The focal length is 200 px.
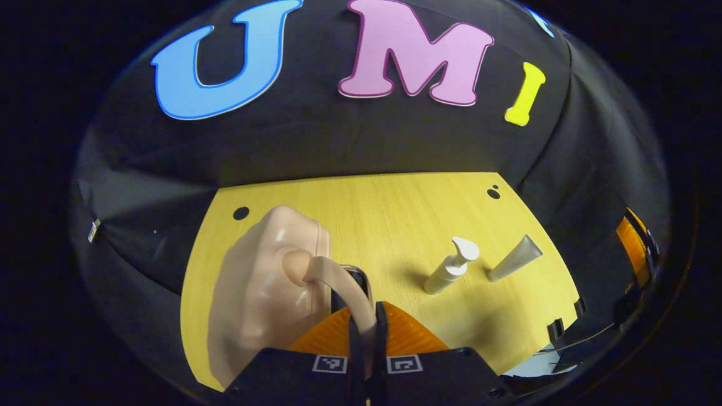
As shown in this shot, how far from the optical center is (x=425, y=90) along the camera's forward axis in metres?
0.399

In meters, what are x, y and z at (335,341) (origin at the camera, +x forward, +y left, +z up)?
(0.078, 0.014, -0.077)

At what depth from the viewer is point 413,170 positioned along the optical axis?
66.6cm

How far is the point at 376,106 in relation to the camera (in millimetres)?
432

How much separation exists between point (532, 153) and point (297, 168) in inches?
37.26

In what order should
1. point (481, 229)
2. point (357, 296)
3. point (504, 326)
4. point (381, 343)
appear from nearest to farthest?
point (381, 343)
point (357, 296)
point (504, 326)
point (481, 229)

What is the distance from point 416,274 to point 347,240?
7.43 inches

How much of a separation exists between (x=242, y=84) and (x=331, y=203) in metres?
0.430

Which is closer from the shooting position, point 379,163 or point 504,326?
point 504,326

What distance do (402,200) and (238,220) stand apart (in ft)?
1.591

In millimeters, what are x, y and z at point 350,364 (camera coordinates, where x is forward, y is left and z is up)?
(58, 6, -76)

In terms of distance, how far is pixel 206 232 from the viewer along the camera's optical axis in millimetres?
459

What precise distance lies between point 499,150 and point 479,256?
0.461 metres

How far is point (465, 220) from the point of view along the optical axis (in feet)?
1.796

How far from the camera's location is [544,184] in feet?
2.297

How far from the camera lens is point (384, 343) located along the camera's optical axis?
2.97 inches

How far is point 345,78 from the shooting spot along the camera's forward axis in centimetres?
35.2

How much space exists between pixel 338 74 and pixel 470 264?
586mm

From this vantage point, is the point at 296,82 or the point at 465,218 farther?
the point at 465,218

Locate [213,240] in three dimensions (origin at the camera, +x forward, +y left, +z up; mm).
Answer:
(443, 410, -110)

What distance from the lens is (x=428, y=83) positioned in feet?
1.250

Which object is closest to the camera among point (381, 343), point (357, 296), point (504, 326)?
point (381, 343)

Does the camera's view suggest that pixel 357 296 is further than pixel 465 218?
No
